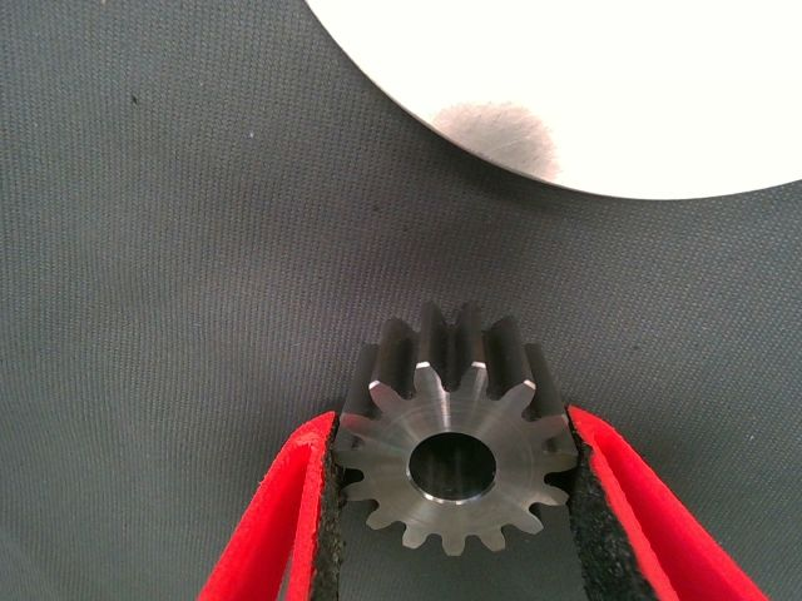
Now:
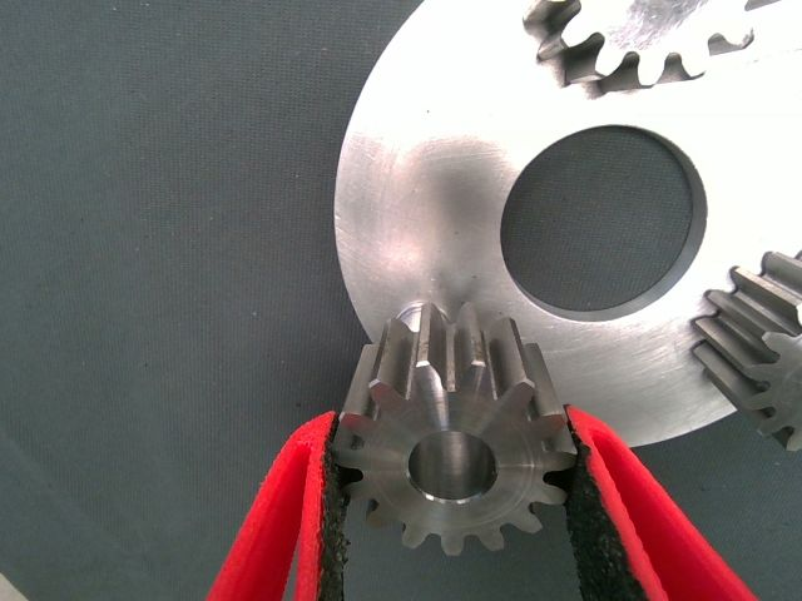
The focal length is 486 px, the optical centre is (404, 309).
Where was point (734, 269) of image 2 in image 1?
out of view
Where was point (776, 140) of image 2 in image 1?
out of view
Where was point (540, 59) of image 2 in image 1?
out of view
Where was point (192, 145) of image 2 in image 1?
out of view
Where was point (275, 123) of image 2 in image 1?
out of view
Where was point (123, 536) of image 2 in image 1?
out of view
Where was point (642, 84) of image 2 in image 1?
out of view
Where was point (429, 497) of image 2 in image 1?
moved
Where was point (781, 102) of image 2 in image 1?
out of view
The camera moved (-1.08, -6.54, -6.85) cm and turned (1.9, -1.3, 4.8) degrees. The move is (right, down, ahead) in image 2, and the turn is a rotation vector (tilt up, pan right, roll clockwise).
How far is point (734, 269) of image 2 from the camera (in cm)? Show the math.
Match in image 1: out of view, so can't triangulate
Depth ~ 11.6 cm
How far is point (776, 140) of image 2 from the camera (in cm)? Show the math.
Match in image 1: out of view, so can't triangulate
Depth ~ 10.7 cm
